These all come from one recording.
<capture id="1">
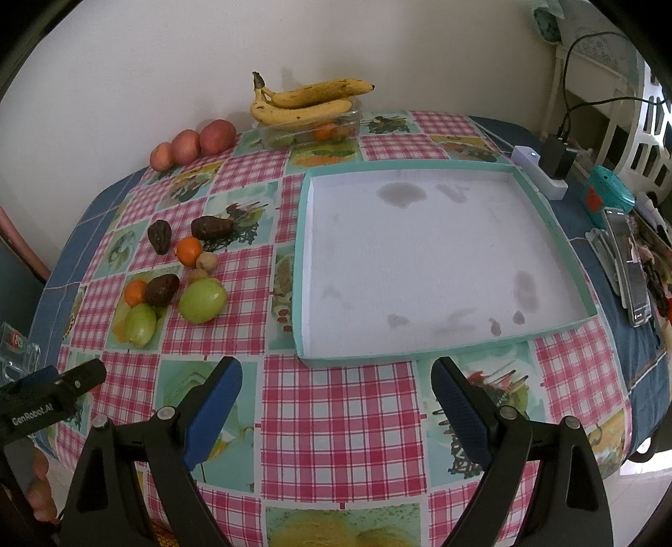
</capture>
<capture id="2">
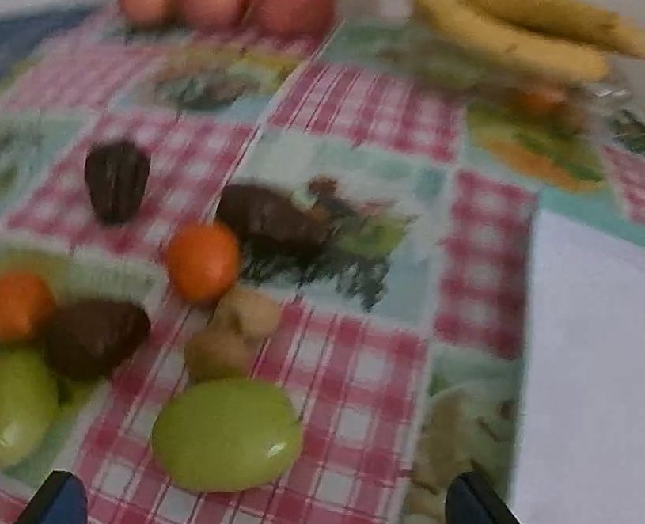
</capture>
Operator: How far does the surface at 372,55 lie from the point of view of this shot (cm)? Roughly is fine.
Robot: ~40 cm
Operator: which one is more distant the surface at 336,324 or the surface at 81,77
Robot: the surface at 81,77
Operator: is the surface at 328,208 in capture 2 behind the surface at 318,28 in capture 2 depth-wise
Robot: nope
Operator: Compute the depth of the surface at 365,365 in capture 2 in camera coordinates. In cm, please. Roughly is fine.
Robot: ~20 cm
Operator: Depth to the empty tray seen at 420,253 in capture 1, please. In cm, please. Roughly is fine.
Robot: ~24 cm
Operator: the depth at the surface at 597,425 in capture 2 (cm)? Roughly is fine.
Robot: ~18 cm
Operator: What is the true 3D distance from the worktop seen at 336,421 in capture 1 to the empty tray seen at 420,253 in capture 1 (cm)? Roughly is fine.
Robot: ~17 cm
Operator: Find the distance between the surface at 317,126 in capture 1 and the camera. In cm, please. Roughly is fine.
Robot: ~35 cm
